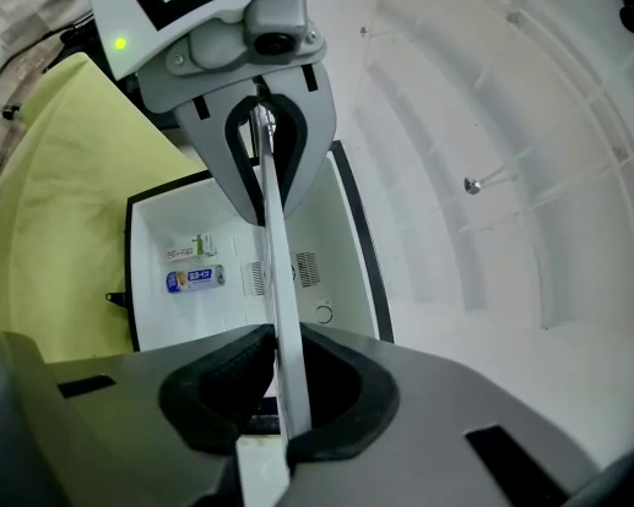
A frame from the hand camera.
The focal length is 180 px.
distance from camera to the spot at pixel (337,189) (mm): 302
distance from camera to the spot at pixel (172,244) (mm): 352
distance from camera to the spot at pixel (204,172) (mm): 281
distance from camera to the spot at pixel (171,245) (mm): 352
distance from camera to the spot at pixel (454,268) (mm): 2247
distance from camera to the spot at pixel (374,82) (mm): 2556
